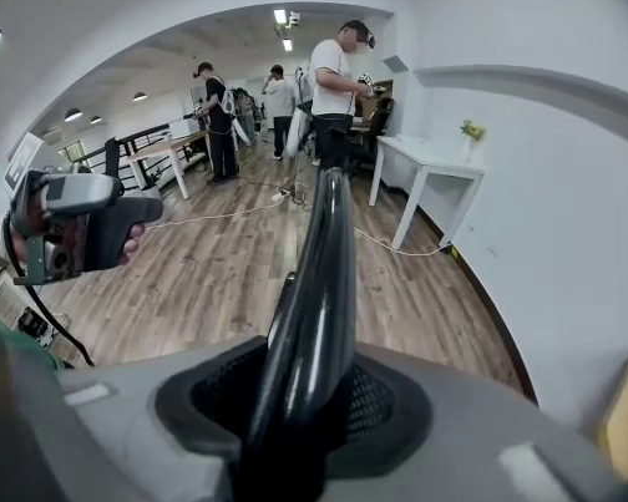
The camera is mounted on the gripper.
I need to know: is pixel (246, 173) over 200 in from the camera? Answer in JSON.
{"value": false}
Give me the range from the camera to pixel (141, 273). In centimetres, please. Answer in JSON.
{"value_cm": 125.8}
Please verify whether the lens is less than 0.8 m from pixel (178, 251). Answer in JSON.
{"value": false}
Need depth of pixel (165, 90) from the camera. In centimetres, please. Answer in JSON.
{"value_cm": 412.6}
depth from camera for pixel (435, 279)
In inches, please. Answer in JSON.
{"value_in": 53.0}
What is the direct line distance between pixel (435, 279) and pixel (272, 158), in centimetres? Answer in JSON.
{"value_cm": 352.5}
